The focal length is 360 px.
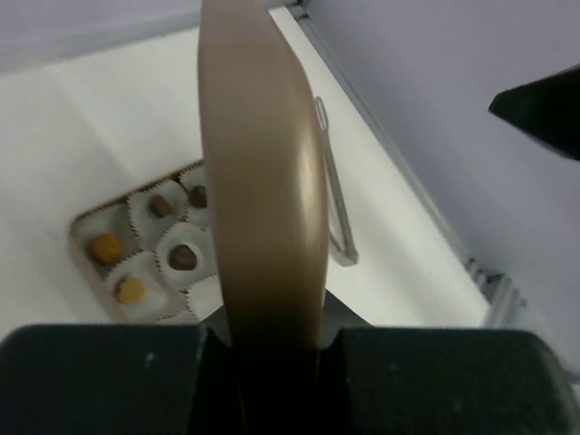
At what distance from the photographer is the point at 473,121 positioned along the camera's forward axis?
2.126ft

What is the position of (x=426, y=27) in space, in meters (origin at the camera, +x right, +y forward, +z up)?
(0.236, 0.613, 0.334)

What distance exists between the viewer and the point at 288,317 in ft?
0.21

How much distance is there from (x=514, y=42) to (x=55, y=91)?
2.118 ft

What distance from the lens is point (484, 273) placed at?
2.503 feet

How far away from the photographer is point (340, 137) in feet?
2.05

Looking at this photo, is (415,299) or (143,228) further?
(415,299)

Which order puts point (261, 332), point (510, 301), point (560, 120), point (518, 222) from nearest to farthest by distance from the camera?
point (261, 332), point (560, 120), point (518, 222), point (510, 301)

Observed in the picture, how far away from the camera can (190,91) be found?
492mm

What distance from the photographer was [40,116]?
0.38 meters

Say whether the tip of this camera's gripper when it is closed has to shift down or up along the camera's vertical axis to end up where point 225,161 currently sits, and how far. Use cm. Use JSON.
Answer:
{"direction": "up", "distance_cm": 2.7}

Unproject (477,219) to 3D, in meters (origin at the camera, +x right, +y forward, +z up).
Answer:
(0.393, 0.746, -0.001)

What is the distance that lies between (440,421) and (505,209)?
2.579 ft

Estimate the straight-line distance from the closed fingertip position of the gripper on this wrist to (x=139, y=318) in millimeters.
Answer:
273

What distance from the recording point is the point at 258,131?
0.179 ft

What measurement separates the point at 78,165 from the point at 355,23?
0.57m

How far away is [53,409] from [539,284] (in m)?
0.90

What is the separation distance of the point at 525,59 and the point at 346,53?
32.1 centimetres

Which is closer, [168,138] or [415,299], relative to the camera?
[168,138]

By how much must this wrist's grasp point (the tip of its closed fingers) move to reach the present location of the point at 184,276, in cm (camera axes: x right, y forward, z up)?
(-11.7, 25.2, -4.6)

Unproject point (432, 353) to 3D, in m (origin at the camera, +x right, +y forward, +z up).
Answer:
(0.013, 0.033, -0.012)

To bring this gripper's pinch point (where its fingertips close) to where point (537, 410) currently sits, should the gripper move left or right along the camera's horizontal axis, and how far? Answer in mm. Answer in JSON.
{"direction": "right", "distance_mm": 24}

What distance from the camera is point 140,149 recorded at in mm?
428

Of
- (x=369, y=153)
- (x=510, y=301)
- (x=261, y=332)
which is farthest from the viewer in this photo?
(x=510, y=301)

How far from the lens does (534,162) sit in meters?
0.62

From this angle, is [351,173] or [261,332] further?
[351,173]

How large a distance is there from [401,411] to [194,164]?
42.9 centimetres
